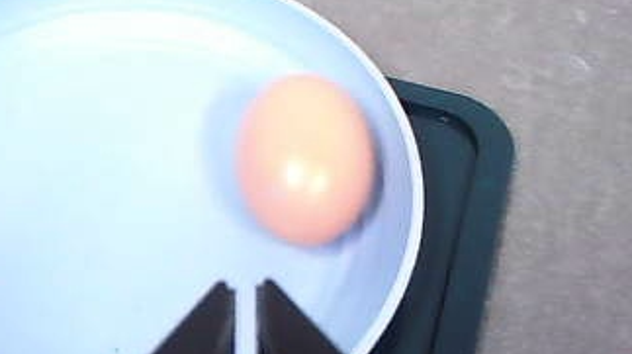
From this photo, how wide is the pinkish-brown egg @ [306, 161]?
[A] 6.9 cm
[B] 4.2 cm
[B] 4.2 cm

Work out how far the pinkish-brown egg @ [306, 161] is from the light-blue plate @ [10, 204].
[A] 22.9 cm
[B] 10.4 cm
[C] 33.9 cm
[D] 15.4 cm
[B] 10.4 cm

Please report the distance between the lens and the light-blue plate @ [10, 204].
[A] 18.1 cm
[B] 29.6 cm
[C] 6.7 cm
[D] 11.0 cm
[B] 29.6 cm

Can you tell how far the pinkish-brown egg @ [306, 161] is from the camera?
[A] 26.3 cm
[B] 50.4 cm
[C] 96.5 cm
[A] 26.3 cm

